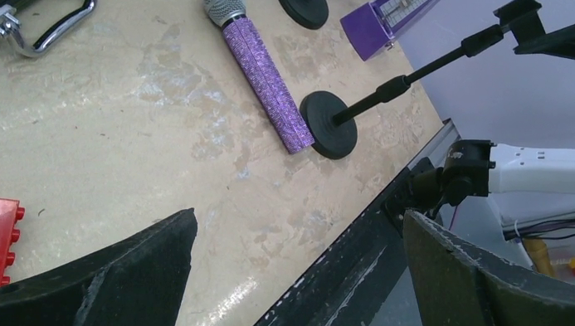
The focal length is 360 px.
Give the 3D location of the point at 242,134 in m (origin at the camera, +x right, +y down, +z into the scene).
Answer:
(-0.054, -0.035, 0.448)

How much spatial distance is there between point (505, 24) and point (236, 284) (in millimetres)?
379

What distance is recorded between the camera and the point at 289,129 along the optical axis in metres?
0.461

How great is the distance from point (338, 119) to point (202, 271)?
0.288 metres

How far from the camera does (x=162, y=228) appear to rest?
0.120 meters

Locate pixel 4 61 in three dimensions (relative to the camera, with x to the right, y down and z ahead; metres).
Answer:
(-0.239, -0.086, 0.321)

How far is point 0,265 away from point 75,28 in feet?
0.758

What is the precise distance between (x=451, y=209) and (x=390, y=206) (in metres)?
0.209

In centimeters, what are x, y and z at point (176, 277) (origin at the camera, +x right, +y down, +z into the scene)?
(-3.9, 4.0, 12.9)

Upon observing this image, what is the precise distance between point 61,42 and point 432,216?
57.5cm

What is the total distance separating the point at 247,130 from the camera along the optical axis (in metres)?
0.455

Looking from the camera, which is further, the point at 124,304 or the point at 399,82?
the point at 399,82

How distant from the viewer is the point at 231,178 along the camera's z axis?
41.8 centimetres

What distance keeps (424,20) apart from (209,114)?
58.9 centimetres

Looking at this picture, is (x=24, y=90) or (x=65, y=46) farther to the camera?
(x=65, y=46)

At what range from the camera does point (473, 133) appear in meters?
0.804

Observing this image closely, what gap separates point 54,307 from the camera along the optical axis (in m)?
0.071

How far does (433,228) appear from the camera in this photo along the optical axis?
0.111m

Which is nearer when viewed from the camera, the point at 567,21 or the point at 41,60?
the point at 41,60

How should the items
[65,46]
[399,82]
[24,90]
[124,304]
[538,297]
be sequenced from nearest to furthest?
[538,297] → [124,304] → [24,90] → [65,46] → [399,82]

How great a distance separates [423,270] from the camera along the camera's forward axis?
0.116m

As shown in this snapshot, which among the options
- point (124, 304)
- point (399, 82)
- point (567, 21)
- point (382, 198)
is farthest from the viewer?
point (567, 21)

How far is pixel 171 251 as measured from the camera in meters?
0.124
